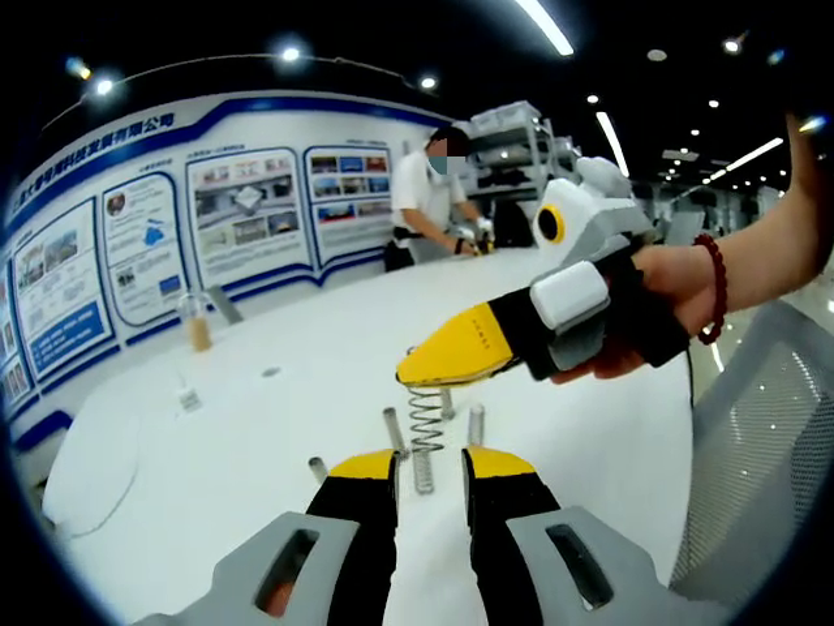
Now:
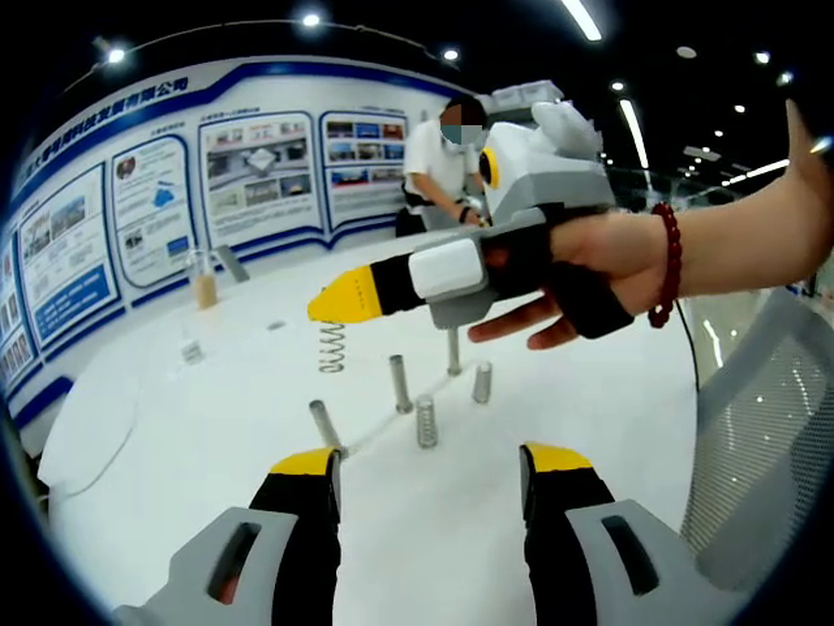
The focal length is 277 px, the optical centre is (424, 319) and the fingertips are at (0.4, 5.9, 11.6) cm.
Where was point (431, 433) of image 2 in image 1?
[428, 479]
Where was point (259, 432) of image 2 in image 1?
[262, 484]
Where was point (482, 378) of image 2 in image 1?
[476, 420]
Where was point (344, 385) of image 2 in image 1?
[342, 437]
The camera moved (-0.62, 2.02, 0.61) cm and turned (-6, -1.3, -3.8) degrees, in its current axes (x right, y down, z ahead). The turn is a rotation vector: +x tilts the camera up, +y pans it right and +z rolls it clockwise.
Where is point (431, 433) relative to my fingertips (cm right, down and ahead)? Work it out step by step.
In image 1: (428, 479)
Lens distortion: too large to triangulate
Depth ≈ 21.5 cm
Right of the camera ≈ 0.6 cm
Down from the camera ≈ 9.4 cm
Offset = (right, down, depth) − fingertips = (0.6, 9.4, 21.5) − (0.4, 5.9, 11.6) = (0.2, 3.5, 9.9) cm
Is that point where the fingertips would close? no
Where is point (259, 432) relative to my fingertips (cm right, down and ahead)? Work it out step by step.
In image 1: (262, 484)
Lens distortion: too large to triangulate
Depth ≈ 22.3 cm
Right of the camera ≈ -16.3 cm
Down from the camera ≈ 11.1 cm
Offset = (right, down, depth) − fingertips = (-16.3, 11.1, 22.3) − (0.4, 5.9, 11.6) = (-16.7, 5.2, 10.7) cm
Is that point where the fingertips would close? no
